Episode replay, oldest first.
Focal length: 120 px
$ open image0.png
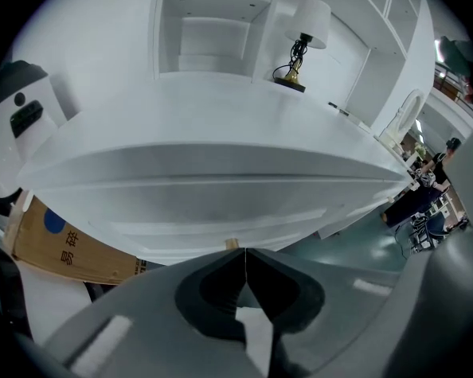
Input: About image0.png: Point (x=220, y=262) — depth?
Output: From where the picture was taken, point (x=220, y=262) is about 0.076 meters away.
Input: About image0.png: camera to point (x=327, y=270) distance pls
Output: The camera is separated from point (x=327, y=270) by 0.050 meters.
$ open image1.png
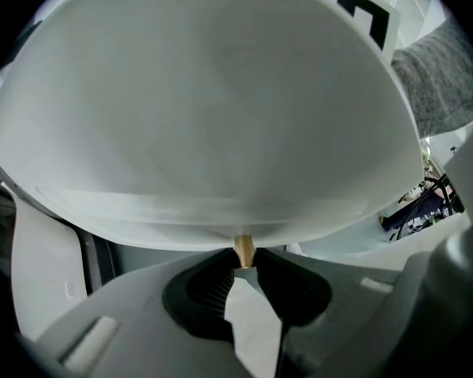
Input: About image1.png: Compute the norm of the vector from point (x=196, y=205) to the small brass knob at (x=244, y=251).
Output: A straight line from point (x=196, y=205) to the small brass knob at (x=244, y=251) would be 0.062 meters long.
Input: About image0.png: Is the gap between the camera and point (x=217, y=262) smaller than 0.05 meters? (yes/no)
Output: no
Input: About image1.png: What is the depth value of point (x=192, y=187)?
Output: The camera is separated from point (x=192, y=187) by 0.056 meters.
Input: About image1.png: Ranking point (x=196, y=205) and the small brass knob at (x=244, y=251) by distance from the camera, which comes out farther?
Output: Checking point (x=196, y=205) against the small brass knob at (x=244, y=251), the farther from the camera turns out to be the small brass knob at (x=244, y=251).
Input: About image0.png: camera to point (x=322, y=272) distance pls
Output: As far as I can tell, point (x=322, y=272) is 0.049 meters from the camera.
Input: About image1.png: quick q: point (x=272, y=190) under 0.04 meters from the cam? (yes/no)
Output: no
